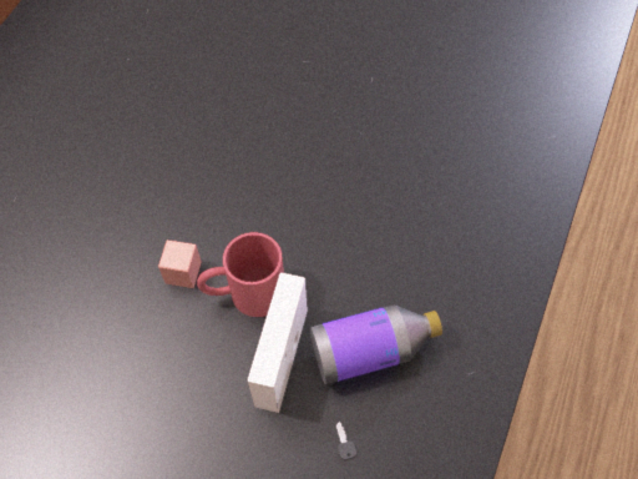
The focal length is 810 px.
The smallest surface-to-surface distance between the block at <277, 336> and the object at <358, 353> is 1.4 centimeters.
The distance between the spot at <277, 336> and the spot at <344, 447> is 15.3 centimeters.
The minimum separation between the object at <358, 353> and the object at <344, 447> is 4.7 centimeters.
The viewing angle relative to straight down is 30 deg.
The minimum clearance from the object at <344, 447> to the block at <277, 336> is 7.0 centimeters.
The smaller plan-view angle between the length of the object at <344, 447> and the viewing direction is 14 deg.
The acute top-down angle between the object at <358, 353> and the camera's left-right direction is 16 deg.
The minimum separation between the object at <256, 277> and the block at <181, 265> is 2.2 centimeters.
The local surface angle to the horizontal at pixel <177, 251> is 0 deg.
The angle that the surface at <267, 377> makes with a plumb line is 89 deg.
